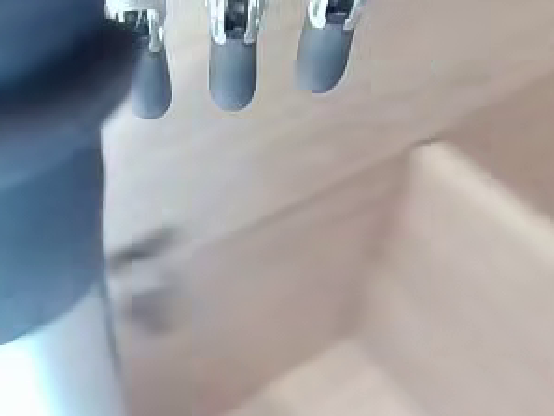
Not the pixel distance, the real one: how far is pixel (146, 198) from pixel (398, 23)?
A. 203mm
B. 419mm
A. 203mm

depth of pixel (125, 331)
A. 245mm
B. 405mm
B. 405mm

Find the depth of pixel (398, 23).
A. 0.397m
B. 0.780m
A. 0.397m

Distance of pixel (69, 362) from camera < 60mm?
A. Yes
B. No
B. No

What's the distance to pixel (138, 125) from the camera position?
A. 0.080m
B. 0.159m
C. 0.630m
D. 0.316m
D. 0.316m

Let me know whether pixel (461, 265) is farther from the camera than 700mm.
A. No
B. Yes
A. No

